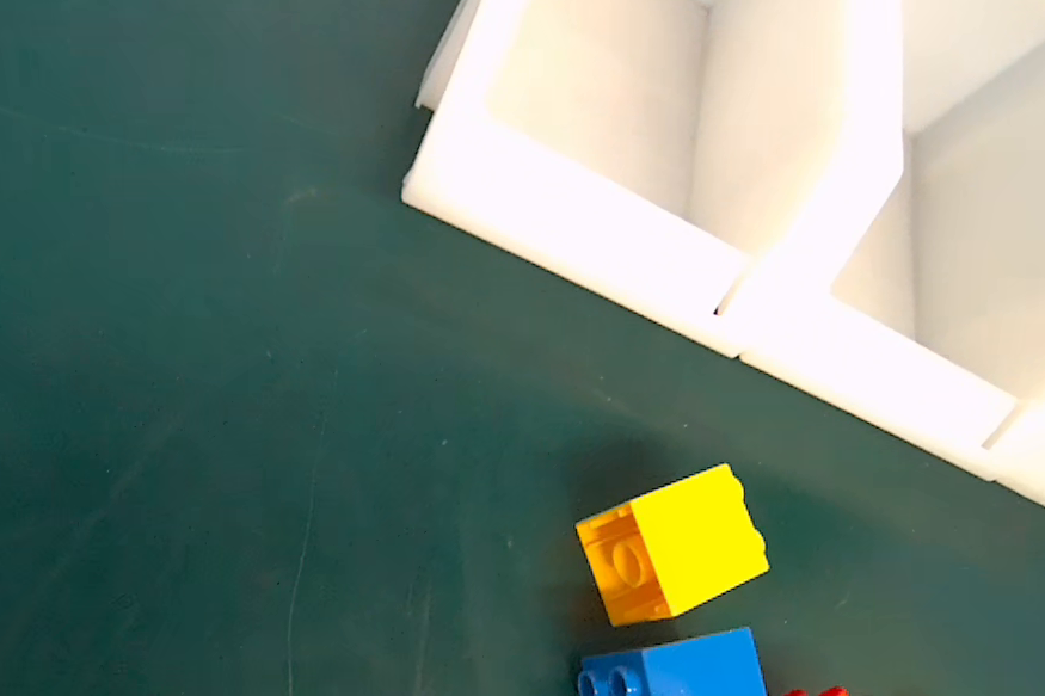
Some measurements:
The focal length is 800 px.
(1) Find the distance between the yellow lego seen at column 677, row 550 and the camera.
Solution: approx. 22.3 cm
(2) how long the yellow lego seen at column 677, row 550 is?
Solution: approx. 4.8 cm
